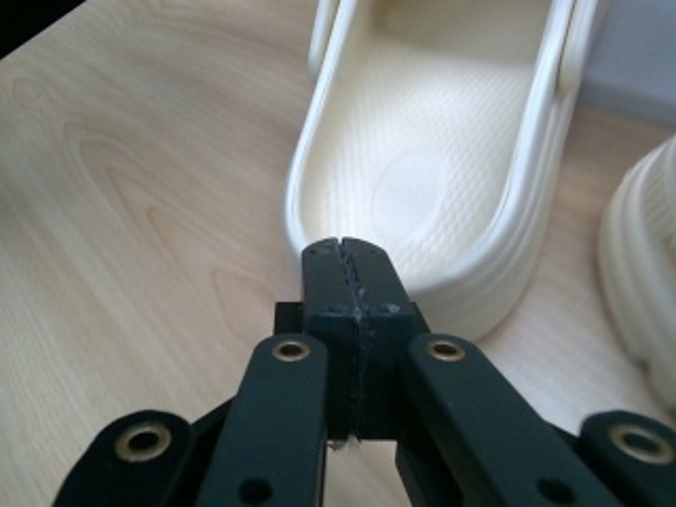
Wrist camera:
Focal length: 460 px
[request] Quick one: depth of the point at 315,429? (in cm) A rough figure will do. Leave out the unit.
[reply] 6
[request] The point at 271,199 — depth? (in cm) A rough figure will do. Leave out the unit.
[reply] 22
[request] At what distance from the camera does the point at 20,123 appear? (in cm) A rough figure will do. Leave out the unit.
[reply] 30
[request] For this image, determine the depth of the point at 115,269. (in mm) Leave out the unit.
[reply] 214
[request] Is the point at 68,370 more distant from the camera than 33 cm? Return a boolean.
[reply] False
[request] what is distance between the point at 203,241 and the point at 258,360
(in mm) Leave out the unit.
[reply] 152
